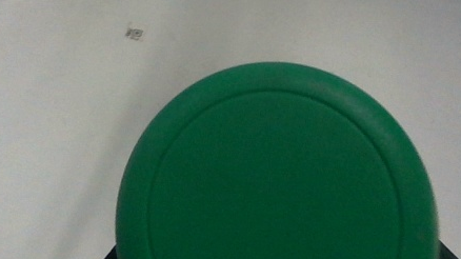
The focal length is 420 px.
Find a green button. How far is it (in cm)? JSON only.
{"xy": [277, 192], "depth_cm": 6.3}
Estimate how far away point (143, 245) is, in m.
0.062
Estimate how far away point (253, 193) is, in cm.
6.3
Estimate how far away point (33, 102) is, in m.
0.312
